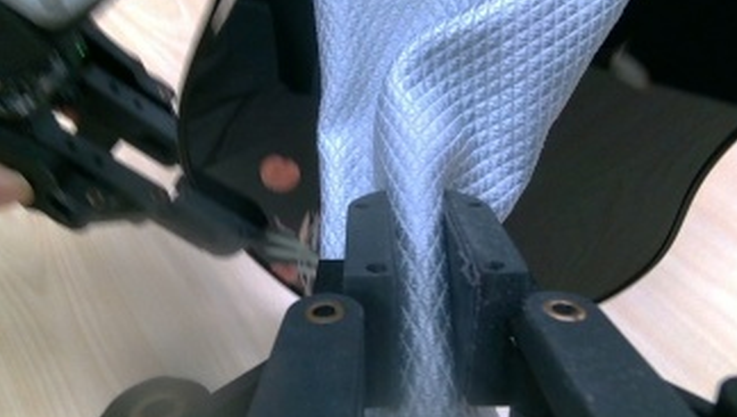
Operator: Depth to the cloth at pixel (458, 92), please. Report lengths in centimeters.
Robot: approx. 10.1 centimeters
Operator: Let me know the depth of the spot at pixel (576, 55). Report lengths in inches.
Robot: approx. 4.0 inches
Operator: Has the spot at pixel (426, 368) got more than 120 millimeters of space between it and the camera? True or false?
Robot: false
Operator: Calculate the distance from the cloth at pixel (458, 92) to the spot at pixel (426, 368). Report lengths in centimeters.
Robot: approx. 5.4 centimeters
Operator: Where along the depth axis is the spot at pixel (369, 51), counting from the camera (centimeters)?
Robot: approx. 11.4 centimeters
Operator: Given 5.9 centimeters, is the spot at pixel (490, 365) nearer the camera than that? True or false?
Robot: false
